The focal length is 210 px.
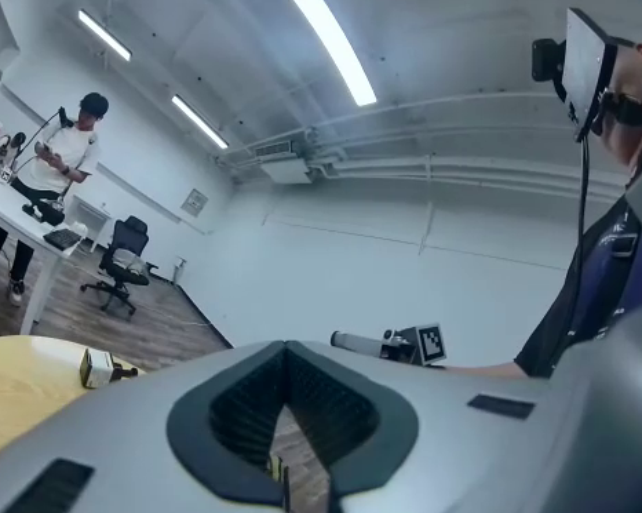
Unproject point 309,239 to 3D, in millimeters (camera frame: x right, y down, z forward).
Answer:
(-171, -256, 3095)

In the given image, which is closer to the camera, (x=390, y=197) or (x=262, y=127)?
(x=390, y=197)

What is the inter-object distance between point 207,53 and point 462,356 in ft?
16.123

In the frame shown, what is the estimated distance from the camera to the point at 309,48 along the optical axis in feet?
5.817

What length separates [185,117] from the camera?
10.526 feet

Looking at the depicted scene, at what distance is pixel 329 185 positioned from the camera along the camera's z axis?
3.378 metres

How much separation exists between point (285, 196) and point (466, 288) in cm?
320.1

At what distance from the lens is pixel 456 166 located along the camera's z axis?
1.862m

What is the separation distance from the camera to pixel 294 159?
9.708ft

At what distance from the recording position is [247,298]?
10.370 ft

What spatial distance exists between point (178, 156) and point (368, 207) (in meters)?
4.275

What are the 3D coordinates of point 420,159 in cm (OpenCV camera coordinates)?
(104.9, -95.9, 192.7)

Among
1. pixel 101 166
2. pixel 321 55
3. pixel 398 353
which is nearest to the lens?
pixel 398 353

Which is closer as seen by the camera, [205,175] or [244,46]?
[244,46]

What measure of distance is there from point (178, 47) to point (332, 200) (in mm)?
3643

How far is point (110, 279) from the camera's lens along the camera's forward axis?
204.2 centimetres

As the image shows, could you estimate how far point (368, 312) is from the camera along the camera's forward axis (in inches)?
89.86

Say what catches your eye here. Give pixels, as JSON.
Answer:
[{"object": "bottle", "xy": [99, 367]}]
